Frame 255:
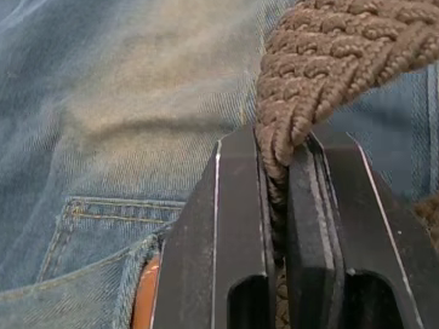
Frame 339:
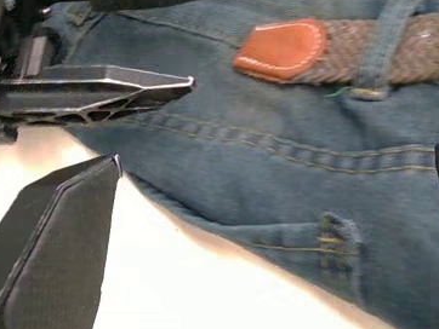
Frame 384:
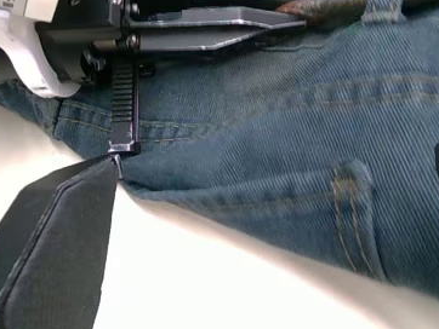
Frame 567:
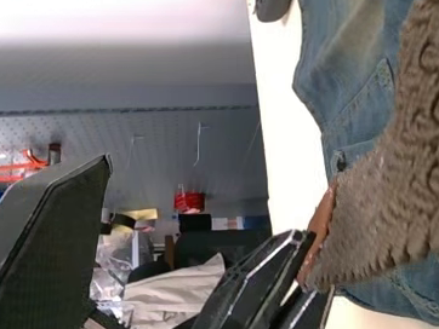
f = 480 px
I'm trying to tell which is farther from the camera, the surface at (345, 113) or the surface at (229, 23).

the surface at (229, 23)

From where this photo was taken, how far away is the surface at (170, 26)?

92.2 cm

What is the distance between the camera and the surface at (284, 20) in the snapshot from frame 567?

59.7 cm

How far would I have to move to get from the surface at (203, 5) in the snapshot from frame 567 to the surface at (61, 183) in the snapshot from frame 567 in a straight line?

85.4 cm

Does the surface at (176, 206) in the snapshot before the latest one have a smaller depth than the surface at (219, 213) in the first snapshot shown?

nope

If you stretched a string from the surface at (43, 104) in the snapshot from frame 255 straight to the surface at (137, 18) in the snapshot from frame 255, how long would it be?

6.9 cm

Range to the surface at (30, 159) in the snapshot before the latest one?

26.4 cm

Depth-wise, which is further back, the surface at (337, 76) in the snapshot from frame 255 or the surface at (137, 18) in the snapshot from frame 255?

the surface at (137, 18) in the snapshot from frame 255

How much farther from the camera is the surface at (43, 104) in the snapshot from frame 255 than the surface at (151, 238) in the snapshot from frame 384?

5.2 cm

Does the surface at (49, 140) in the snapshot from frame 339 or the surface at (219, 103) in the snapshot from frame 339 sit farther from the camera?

the surface at (49, 140) in the snapshot from frame 339

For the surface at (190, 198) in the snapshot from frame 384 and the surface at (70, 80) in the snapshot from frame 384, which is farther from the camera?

the surface at (70, 80) in the snapshot from frame 384

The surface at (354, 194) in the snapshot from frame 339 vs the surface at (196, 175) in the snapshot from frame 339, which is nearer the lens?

the surface at (354, 194) in the snapshot from frame 339

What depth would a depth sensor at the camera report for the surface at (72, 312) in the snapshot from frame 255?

17.4 cm

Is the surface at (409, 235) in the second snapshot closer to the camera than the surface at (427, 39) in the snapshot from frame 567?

nope

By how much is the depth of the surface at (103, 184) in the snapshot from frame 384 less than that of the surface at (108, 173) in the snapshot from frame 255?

11.3 cm

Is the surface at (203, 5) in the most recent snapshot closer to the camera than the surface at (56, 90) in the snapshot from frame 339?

nope

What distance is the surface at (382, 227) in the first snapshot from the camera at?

6.3 cm

